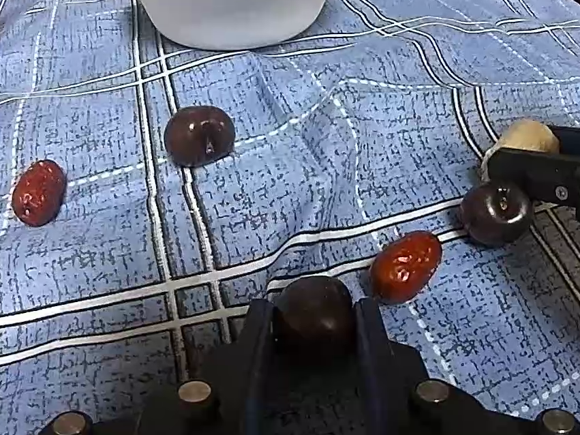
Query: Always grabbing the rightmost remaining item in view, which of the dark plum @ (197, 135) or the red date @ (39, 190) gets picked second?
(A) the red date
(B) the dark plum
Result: A
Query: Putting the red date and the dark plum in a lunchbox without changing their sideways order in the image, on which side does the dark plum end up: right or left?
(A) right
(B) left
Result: A
